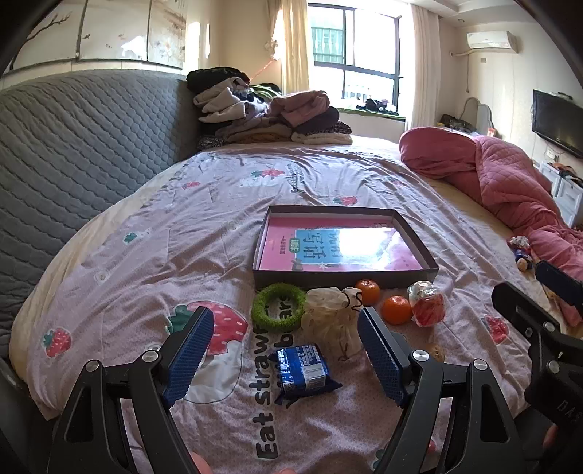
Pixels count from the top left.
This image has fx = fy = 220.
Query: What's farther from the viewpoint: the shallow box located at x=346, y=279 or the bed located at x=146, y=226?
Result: Ranking the shallow box located at x=346, y=279 and the bed located at x=146, y=226 by depth, the farther comes out as the bed.
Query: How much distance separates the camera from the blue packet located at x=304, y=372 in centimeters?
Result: In this image, the depth of the blue packet located at x=304, y=372 is roughly 20.4 centimetres.
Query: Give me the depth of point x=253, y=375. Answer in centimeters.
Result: Measured from the camera, point x=253, y=375 is 22.1 centimetres away.
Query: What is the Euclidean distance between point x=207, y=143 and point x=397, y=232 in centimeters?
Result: Point x=397, y=232 lies at a distance from point x=207, y=143 of about 126.4 centimetres.
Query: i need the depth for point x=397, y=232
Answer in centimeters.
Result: The picture puts point x=397, y=232 at a depth of 45.8 centimetres.
